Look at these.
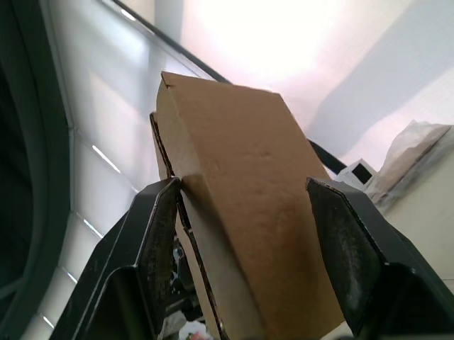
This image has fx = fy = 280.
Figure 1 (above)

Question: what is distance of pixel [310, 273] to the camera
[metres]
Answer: About 0.088 meters.

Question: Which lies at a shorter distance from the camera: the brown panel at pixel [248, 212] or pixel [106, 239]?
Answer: Pixel [106, 239].

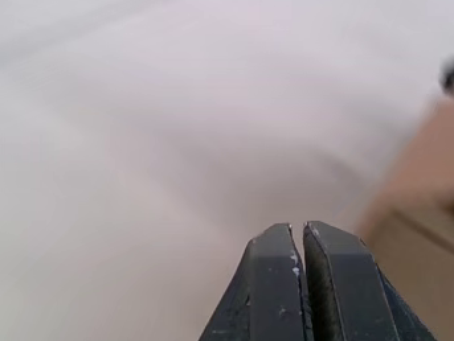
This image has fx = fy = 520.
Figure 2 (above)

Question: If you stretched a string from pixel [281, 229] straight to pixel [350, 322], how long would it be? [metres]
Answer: About 0.031 meters.

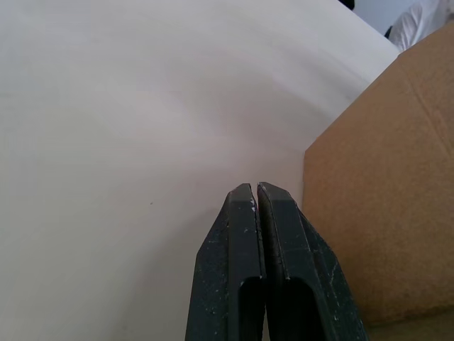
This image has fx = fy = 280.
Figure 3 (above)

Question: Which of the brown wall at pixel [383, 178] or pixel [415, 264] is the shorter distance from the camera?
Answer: Pixel [415, 264].

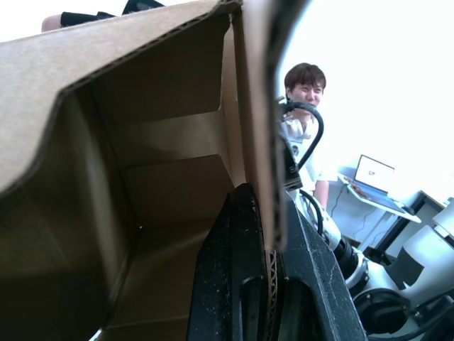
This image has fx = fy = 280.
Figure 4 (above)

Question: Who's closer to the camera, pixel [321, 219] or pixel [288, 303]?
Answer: Pixel [288, 303].

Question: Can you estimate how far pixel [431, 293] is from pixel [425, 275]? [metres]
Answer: About 0.020 meters.

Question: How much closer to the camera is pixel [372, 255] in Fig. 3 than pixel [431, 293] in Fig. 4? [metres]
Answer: 0.231 meters.

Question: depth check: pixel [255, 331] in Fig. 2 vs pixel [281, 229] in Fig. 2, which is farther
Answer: Pixel [281, 229] in Fig. 2.

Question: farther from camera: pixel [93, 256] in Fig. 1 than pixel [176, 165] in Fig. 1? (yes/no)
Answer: No.

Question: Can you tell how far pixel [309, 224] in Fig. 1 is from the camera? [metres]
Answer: About 0.098 meters.

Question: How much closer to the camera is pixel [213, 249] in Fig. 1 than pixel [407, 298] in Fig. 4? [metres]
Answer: 0.219 meters.

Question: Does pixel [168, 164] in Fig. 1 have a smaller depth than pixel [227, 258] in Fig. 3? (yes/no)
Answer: No.

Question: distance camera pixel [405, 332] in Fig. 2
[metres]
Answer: About 0.064 meters.

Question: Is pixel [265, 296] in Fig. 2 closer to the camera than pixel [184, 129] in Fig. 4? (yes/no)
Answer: Yes.

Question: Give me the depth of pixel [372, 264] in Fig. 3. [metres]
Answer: About 0.074 meters.

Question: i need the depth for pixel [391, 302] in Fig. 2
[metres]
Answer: About 0.068 meters.

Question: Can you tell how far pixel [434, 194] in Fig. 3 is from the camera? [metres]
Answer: About 0.067 meters.

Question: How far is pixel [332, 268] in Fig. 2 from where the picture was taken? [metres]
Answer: About 0.072 meters.

